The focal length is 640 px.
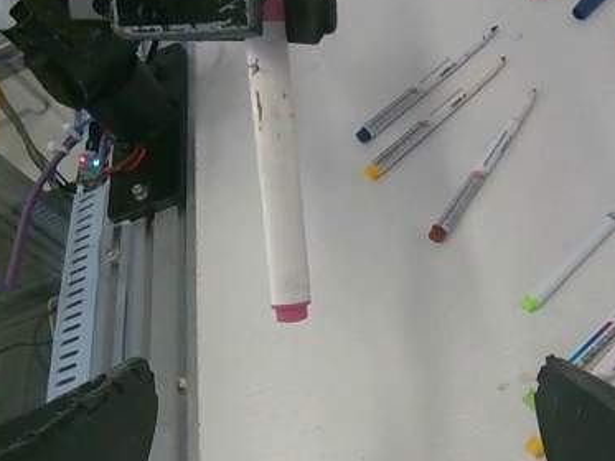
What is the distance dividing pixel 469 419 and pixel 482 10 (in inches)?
12.88

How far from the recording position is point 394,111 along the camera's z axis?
479mm

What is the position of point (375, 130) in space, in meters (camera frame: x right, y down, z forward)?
(0.050, -0.072, 0.476)

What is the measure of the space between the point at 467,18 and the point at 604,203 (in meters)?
0.208

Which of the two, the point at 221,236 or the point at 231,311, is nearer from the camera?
the point at 231,311

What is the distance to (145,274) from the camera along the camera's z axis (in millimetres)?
499

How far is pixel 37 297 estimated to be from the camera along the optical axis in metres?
0.552

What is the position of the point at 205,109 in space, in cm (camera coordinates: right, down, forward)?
(-8.8, -10.4, 57.9)

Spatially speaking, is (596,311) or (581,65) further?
(581,65)

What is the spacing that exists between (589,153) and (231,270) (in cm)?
25.2

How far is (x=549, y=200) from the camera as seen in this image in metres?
0.389

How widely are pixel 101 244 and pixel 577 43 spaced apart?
0.395 meters

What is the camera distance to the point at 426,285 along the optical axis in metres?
0.391

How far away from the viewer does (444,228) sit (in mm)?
400

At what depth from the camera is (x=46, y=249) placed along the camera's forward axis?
57.7 centimetres

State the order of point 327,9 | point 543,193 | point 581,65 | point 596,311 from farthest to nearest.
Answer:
point 581,65
point 543,193
point 596,311
point 327,9

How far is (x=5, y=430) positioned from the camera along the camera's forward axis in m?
0.099

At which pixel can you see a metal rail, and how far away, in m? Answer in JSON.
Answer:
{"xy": [167, 325], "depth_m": 0.460}
